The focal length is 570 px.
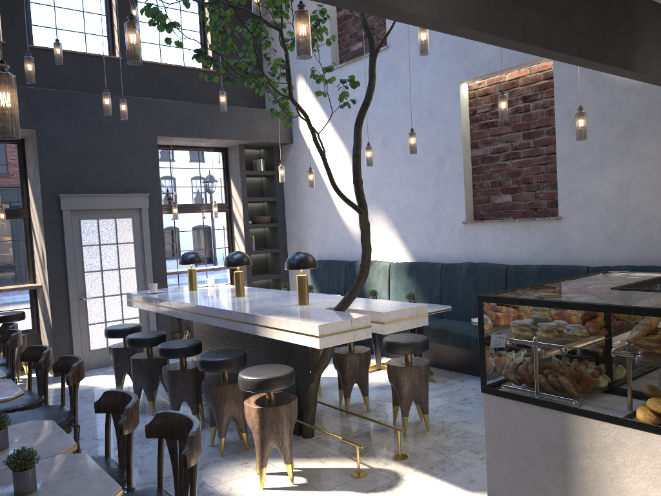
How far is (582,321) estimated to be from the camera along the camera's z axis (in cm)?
223

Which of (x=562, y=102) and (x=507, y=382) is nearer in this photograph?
(x=507, y=382)

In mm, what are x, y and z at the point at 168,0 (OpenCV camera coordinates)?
(-2509, -3926, 8883)

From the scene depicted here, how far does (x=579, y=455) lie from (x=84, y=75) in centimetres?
786

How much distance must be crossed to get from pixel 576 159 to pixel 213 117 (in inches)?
199

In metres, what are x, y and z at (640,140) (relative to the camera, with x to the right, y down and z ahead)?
(2.73, -1.00, 5.05)

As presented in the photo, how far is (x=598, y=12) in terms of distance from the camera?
3.29 m

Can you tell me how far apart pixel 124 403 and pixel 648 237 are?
449 centimetres

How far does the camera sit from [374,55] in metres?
3.94

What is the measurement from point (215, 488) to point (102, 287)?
14.4ft

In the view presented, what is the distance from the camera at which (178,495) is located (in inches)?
99.5

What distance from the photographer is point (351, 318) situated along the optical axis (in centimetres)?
368

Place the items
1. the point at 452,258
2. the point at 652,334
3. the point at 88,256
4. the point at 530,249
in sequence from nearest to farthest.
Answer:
the point at 652,334 → the point at 530,249 → the point at 452,258 → the point at 88,256

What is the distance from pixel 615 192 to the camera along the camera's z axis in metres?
5.25

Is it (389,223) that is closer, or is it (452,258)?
(452,258)

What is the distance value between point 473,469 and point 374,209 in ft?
14.8

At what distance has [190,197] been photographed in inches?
351

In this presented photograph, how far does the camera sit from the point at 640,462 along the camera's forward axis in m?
2.10

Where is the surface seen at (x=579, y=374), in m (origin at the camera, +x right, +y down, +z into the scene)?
(0.98, 0.48, 2.26)

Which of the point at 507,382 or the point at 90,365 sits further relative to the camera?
the point at 90,365

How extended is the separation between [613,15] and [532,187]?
2.81 metres

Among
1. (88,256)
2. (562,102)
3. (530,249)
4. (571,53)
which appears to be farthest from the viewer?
(88,256)

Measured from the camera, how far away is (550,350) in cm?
235
